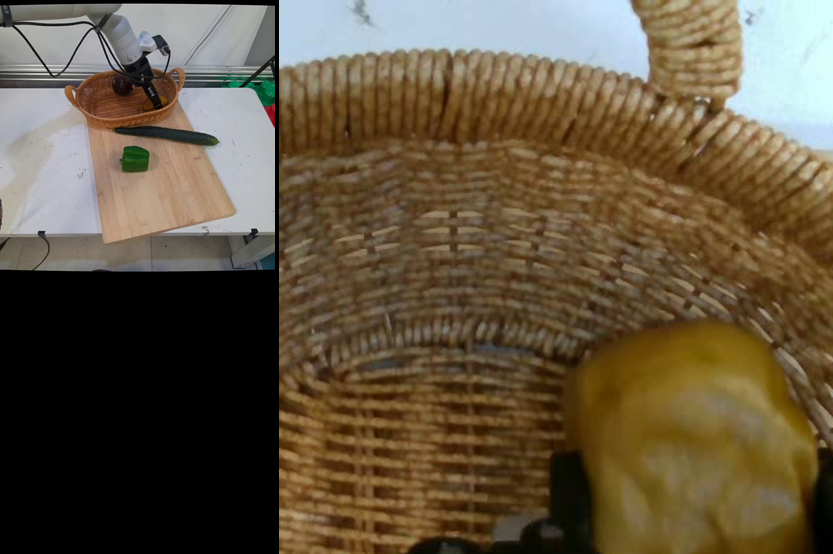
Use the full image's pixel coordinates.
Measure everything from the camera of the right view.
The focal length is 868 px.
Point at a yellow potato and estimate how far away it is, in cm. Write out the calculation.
Location: (696, 467)
Edges: (591, 491), (818, 470)
Span in pixels = sqrt((818 - 591)**2 + (491 - 470)**2) = 228 px
Actual span ~ 4.3 cm
Depth = focal length * actual span / span in pixels = 868 * 4.3 / 228 = 16.4 cm
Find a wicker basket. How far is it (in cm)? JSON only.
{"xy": [359, 286], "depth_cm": 22.3}
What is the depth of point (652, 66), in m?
0.167
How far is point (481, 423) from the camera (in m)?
0.232
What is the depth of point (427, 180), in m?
0.200
